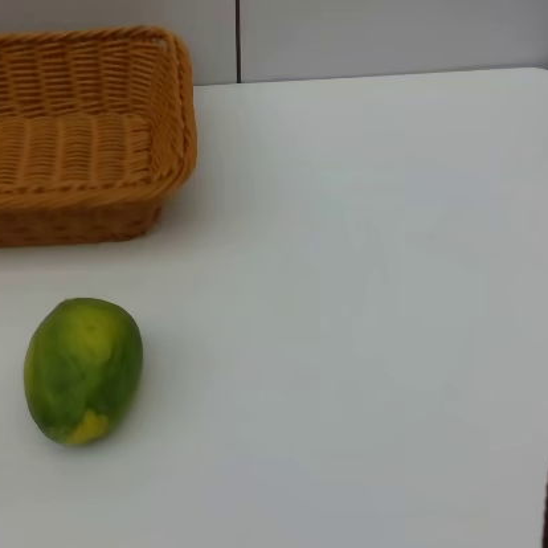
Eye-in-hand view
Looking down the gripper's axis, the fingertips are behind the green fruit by 26.4 centimeters.
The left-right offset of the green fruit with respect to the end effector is 8.0 centimeters to the left.
